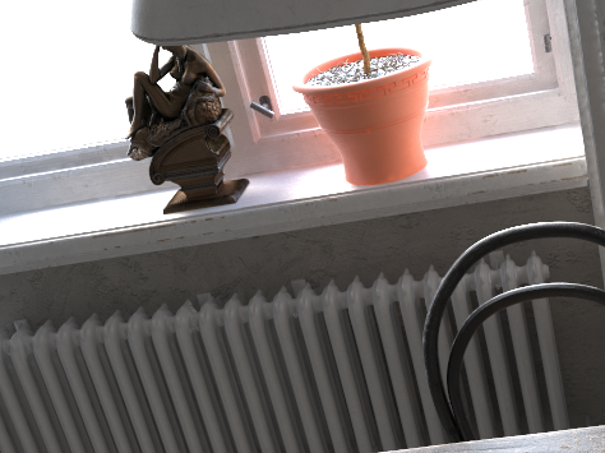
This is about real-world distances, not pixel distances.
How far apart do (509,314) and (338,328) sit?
1.07 ft

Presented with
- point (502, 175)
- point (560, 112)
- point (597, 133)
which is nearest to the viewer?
point (597, 133)

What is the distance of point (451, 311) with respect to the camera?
2.20m

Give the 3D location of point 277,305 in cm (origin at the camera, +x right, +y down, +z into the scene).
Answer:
(-5, 15, 215)

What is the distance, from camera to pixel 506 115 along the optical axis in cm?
218

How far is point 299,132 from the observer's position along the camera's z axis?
7.50 feet

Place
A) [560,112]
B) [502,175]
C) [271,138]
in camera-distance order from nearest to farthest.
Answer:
[502,175] → [560,112] → [271,138]

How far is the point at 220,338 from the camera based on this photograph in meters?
2.24

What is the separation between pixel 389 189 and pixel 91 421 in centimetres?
78

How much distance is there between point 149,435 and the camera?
7.63ft

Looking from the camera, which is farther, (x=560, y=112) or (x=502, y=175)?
(x=560, y=112)

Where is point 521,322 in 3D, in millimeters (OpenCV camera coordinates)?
(406, 178, 2070)

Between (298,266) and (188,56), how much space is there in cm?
45

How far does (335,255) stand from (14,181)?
2.34ft

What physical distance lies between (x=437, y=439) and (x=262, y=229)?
535 mm

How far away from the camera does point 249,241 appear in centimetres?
222

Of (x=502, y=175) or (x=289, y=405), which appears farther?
(x=289, y=405)

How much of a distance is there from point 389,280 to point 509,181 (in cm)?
33

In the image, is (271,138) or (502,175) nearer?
(502,175)

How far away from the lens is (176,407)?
2.28 m

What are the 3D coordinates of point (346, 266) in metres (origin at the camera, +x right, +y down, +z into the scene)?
(0.09, 0.08, 2.21)

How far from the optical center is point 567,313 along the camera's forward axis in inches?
85.0

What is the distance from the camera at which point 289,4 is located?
670 mm
